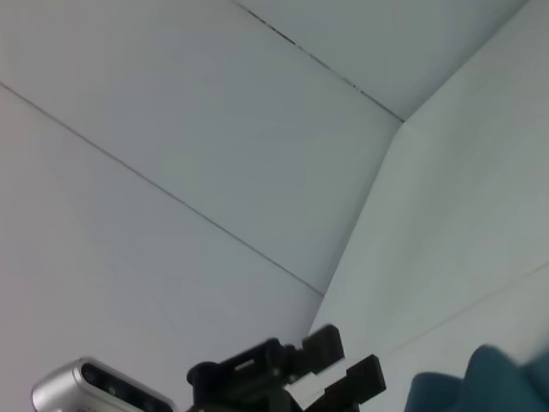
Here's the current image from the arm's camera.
[request] Identify whichever of point (41, 360) and point (500, 345) lies farther from the camera.
[reply] Point (41, 360).
[request] How far is point (1, 238) from me, looking through this camera?
[reply] 1028 millimeters.
[request] Distance of point (122, 124) from the lens?
[reply] 1161 millimeters.
